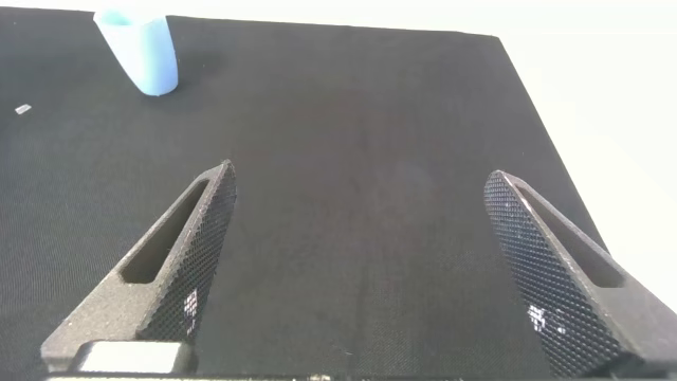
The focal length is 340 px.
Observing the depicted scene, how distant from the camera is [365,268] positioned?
1.025 ft

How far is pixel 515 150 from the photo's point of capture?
0.425 m

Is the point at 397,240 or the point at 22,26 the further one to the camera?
the point at 22,26

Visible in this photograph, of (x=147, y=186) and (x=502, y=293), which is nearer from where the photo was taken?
(x=502, y=293)

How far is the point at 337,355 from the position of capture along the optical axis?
10.39 inches

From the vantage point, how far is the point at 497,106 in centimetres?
48.5

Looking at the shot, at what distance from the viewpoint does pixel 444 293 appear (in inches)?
11.80

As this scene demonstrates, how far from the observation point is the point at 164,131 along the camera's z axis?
0.423 m

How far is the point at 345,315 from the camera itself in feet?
0.932

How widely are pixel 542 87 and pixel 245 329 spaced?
1.795 ft

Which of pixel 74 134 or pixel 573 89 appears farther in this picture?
pixel 573 89

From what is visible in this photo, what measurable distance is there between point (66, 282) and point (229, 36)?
45.9 centimetres

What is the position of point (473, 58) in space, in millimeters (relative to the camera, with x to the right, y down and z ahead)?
(231, -228, 574)

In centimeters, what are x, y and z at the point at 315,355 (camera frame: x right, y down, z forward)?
(-1.6, 12.3, 26.3)

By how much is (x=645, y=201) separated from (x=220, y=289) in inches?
18.55

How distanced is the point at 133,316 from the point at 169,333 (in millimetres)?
10

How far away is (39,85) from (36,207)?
0.246 metres

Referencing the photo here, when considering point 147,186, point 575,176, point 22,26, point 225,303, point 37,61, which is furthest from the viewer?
point 22,26

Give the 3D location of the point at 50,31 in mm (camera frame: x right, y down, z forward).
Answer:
(-487, -278, 580)

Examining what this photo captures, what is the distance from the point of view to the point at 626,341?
0.066 meters

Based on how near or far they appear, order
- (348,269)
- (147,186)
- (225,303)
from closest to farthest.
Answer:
1. (225,303)
2. (348,269)
3. (147,186)

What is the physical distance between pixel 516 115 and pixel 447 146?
0.132m

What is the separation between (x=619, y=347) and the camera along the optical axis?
0.217 feet
